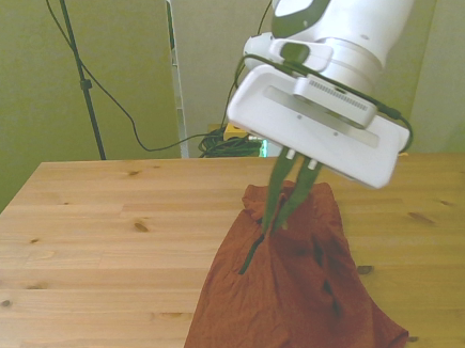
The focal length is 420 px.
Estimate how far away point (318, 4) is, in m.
0.491
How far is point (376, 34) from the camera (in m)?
0.458
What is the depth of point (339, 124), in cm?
47.8
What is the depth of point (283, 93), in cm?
47.9
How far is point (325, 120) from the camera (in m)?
0.479
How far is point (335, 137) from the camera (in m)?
0.475
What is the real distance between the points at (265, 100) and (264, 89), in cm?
1.4
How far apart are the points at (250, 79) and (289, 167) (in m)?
0.109
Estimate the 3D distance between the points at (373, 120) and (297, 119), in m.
0.086
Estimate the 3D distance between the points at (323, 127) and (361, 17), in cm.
12.5
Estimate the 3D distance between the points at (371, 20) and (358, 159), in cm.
15.1
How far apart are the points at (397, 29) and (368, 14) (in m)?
0.042
